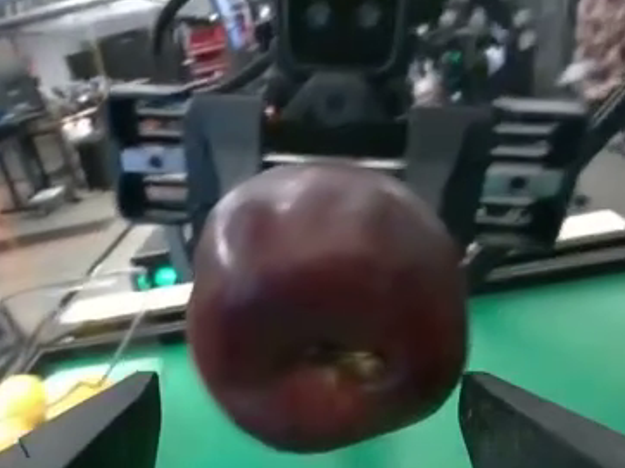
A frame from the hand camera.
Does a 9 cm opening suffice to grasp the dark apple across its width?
Yes
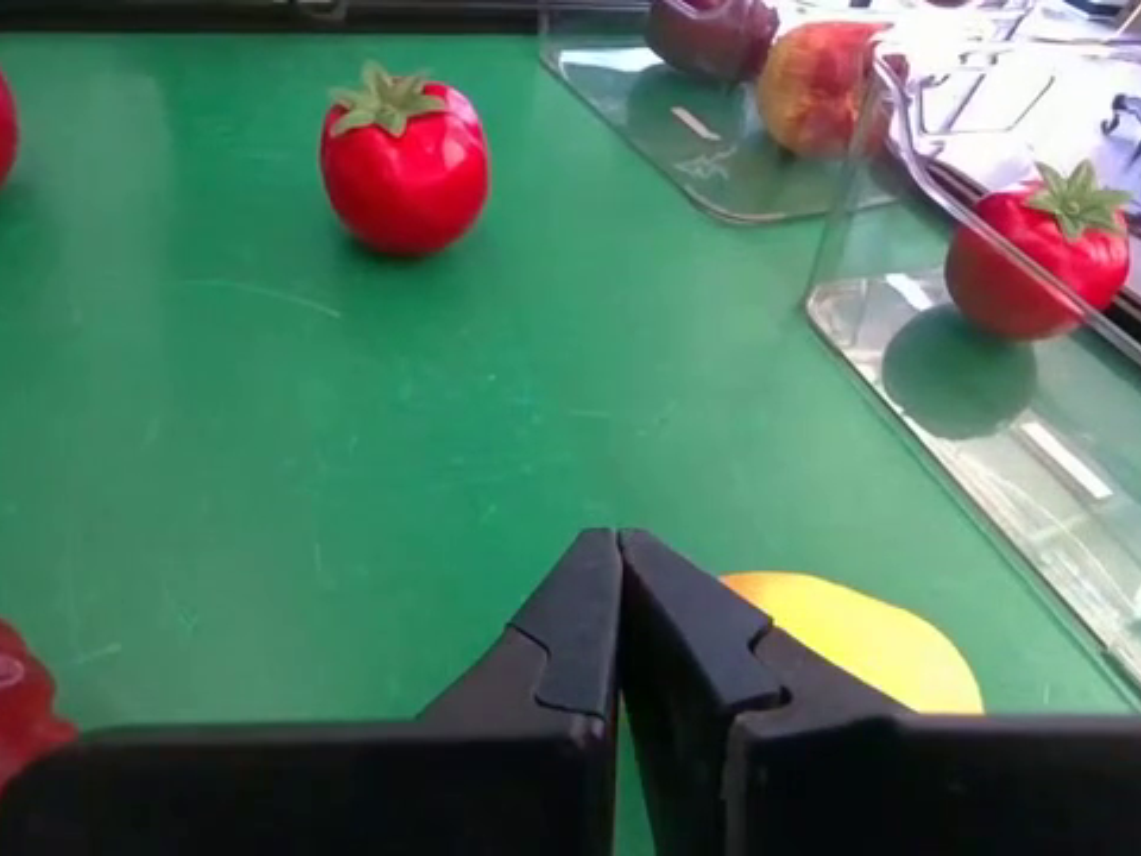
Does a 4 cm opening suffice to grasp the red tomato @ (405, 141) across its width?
No
